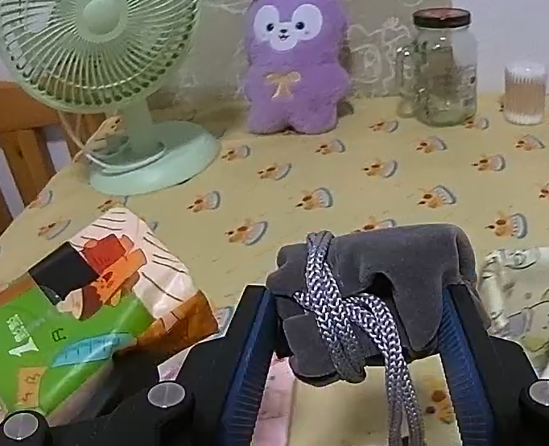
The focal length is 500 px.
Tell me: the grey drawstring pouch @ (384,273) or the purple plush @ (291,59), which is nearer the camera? the grey drawstring pouch
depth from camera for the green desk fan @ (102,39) 0.43 meters
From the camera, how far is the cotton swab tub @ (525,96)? 0.54 meters
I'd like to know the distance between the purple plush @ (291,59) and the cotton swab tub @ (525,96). 0.30 meters
